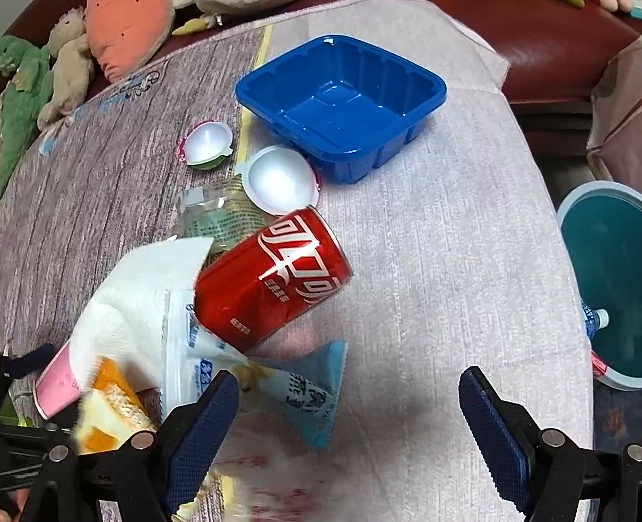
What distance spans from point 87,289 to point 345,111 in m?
0.319

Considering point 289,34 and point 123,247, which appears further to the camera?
point 289,34

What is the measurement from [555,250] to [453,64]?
8.95 inches

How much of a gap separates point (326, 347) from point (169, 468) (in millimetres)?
143

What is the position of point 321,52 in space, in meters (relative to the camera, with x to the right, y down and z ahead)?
(-0.004, -0.198, 0.265)

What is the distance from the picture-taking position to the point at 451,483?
0.512 feet

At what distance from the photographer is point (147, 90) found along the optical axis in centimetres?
41.1

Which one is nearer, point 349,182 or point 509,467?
point 509,467

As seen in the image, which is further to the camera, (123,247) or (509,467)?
(123,247)

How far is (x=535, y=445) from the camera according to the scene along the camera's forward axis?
0.059m

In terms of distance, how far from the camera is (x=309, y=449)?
0.580 ft

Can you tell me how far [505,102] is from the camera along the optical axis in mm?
262

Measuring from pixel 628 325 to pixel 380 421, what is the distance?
0.435m

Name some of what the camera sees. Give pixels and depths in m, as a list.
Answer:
- light blue wrapper (310, 391): 0.171 m
- red can (274, 285): 0.180 m
- bench (433, 199): 0.231 m
- teal bin (629, 285): 0.316 m
- blue tray (343, 104): 0.286 m
- white lid (280, 177): 0.245 m

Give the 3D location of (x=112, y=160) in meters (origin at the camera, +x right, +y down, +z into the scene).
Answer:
(-0.274, -0.135, 0.351)

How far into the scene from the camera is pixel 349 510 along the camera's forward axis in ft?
0.535

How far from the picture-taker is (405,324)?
202 millimetres

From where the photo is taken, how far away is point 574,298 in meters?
0.182
